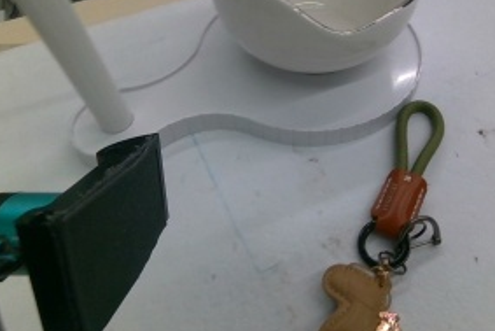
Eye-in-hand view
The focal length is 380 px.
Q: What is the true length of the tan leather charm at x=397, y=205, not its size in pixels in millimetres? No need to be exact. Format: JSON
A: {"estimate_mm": 40}
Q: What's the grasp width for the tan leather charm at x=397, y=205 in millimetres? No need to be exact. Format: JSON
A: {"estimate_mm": 21}
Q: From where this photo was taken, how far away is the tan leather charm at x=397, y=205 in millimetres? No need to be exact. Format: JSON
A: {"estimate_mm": 207}
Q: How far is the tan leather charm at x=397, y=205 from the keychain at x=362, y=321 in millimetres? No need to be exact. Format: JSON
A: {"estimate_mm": 62}
